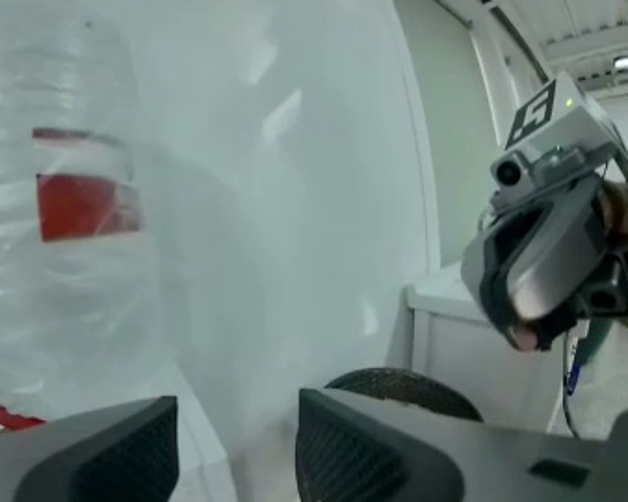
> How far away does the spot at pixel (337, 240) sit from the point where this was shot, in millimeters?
approximately 746 millimetres
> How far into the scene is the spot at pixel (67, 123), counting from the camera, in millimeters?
approximately 172 millimetres
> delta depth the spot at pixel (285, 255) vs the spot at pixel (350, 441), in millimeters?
approximately 565 millimetres
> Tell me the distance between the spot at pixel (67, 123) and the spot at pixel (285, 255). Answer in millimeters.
approximately 513 millimetres
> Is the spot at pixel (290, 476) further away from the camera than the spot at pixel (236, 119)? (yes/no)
yes
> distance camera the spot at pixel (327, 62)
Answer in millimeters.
approximately 737 millimetres
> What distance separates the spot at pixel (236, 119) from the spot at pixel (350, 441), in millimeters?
approximately 626 millimetres
